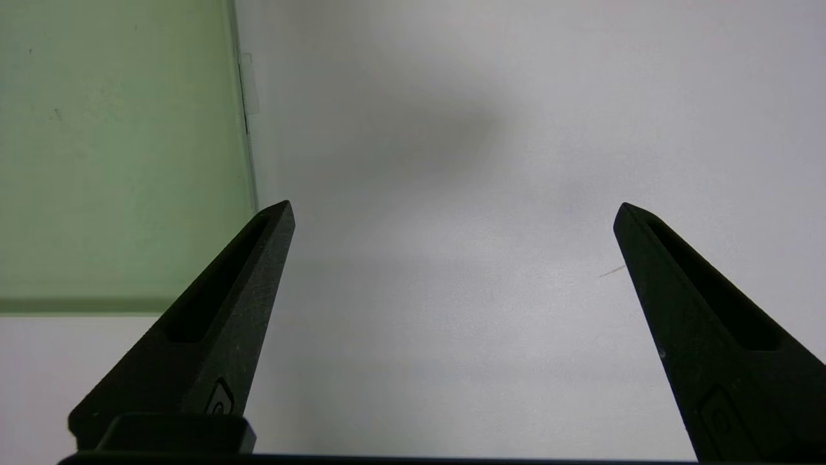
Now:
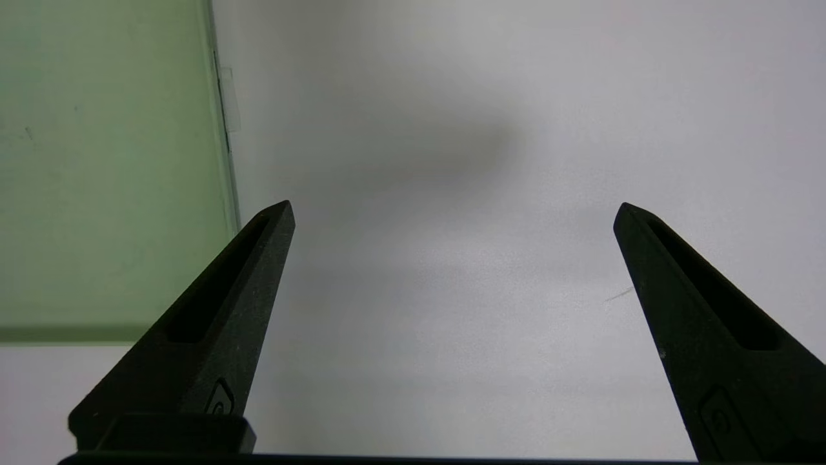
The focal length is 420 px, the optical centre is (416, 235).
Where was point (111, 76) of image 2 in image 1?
[137, 61]
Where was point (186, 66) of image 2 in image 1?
[207, 52]
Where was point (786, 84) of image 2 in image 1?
[768, 75]
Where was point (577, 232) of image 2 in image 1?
[573, 212]
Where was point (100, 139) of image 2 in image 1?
[125, 121]
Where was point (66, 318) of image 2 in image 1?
[89, 291]
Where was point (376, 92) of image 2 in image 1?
[387, 79]
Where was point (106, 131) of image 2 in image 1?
[130, 113]
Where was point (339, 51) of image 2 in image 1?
[352, 39]
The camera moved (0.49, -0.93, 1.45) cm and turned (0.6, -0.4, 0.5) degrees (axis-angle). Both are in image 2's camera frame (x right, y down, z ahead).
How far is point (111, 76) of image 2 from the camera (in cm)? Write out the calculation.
Match in image 1: (137, 61)
Lens distortion: small
With the camera's turn undone = (137, 61) rotated by (-0.6, 0.4, -0.5) degrees = (141, 69)
Parallax in x = 141 − 111 = 30 px
Pixels from centre = 141 − 416 = -275 px
Depth = (focal length × move right − pixels from centre × move ahead) / parallax = (420 × 0.49 − (-275) × 1.45) / 30 = (205.8 − (-398.75)) / 30 = 604.55 / 30 = 20.2 cm
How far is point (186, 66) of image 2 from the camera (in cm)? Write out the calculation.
Match in image 1: (207, 52)
Lens distortion: small
With the camera's turn undone = (207, 52) rotated by (-0.6, 0.4, -0.5) degrees = (210, 60)
Parallax in x = 210 − 186 = 24 px
Pixels from centre = 210 − 416 = -206 px
Depth = (focal length × move right − pixels from centre × move ahead) / parallax = (420 × 0.49 − (-206) × 1.45) / 24 = (205.8 − (-298.7)) / 24 = 504.5 / 24 = 21.0 cm
